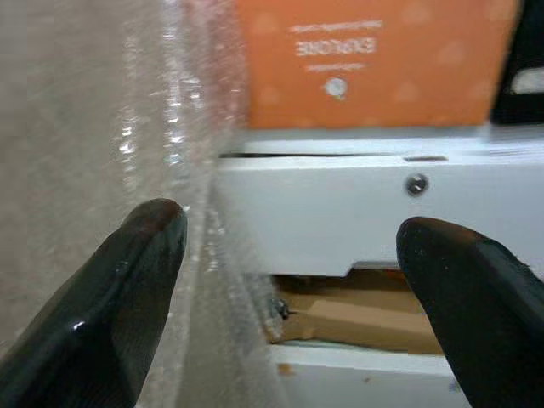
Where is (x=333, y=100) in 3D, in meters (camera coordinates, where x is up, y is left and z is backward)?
(0.098, -0.056, -0.325)

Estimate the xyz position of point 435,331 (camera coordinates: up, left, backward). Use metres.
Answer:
(-0.031, -0.039, -0.084)

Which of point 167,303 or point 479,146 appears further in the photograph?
point 479,146

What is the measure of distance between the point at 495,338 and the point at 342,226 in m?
0.31

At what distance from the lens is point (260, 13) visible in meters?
0.29

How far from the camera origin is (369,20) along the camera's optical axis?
0.926 feet

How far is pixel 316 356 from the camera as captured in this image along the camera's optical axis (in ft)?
1.60

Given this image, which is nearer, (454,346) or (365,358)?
(454,346)

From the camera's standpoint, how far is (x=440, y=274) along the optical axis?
3.19 inches

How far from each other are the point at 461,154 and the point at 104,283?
0.34 m

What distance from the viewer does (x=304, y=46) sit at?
0.984 ft

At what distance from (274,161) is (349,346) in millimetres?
302

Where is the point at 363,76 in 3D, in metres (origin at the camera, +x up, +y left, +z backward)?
(0.115, -0.080, -0.309)

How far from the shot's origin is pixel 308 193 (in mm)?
357

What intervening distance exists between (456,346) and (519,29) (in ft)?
1.00

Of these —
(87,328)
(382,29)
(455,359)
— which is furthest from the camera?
(382,29)

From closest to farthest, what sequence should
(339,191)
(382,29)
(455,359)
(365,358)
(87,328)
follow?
(87,328) → (455,359) → (382,29) → (339,191) → (365,358)

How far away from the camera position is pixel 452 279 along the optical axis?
7.6cm

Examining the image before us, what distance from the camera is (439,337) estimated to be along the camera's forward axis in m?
0.08

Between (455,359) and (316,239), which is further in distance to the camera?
(316,239)

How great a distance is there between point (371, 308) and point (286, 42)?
0.37 m

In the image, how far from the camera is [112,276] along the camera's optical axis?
0.201 ft

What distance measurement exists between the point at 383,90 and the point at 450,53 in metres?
0.06
